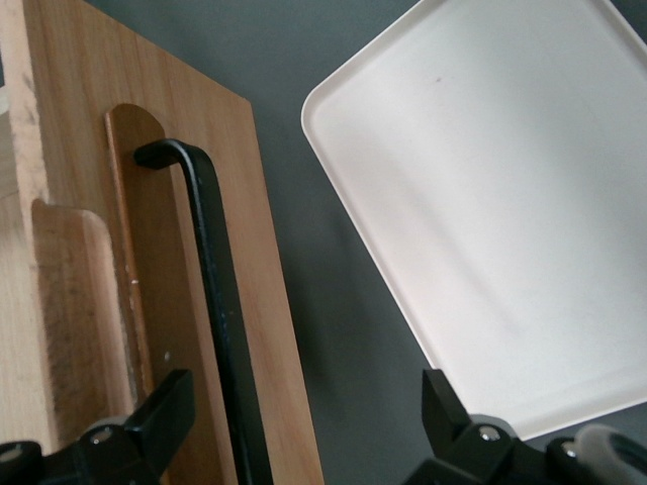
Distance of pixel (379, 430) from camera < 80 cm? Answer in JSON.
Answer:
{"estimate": true}
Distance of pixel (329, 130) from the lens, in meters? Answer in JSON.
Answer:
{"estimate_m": 0.401}
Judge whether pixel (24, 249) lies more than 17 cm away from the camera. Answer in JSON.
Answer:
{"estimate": true}
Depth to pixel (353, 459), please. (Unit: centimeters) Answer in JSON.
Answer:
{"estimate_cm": 39.7}
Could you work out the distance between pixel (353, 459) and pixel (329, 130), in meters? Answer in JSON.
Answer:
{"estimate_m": 0.339}
